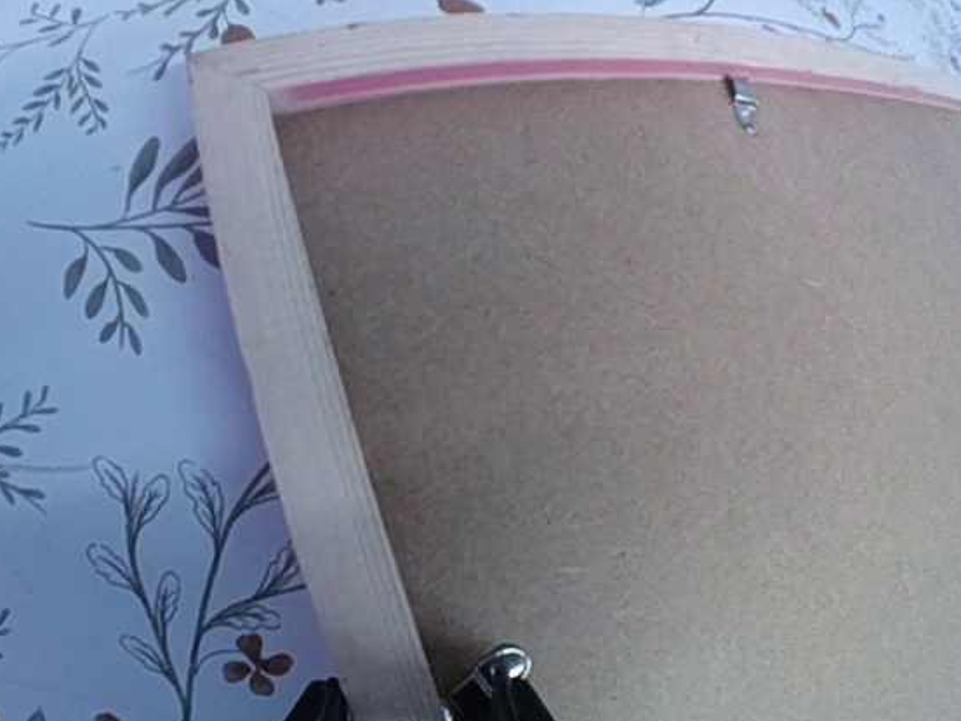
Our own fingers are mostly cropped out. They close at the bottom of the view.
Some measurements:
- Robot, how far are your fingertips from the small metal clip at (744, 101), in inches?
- 6.3 in
